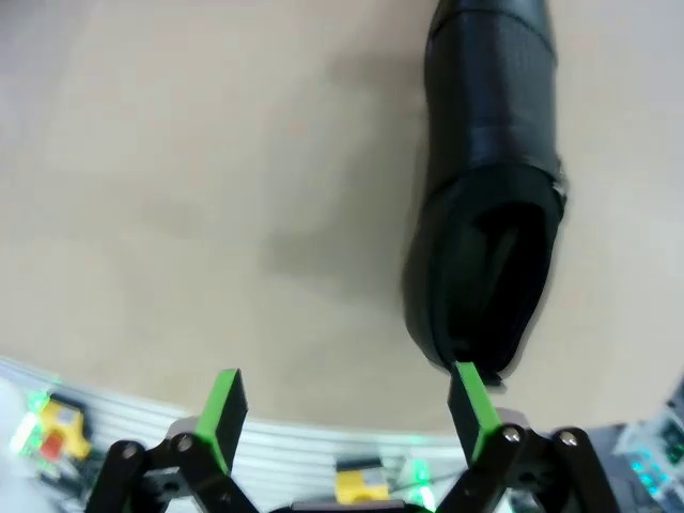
1. Which object, the surface at column 210, row 206 or the surface at column 569, row 398, has more distance to the camera?
The surface at column 569, row 398
2. From where this photo was taken, how far away is the surface at column 298, row 481?
22.2 inches
3. How far back from the lens is the surface at column 293, row 136?
9.2 inches
4. The surface at column 106, row 50: how much farther than the surface at column 232, row 402?
3.1 inches
5. What's the camera's distance to the surface at column 133, row 278?
10.5 inches
6. Now find how far the surface at column 133, row 278 is from the surface at column 298, row 481.
18.3 inches
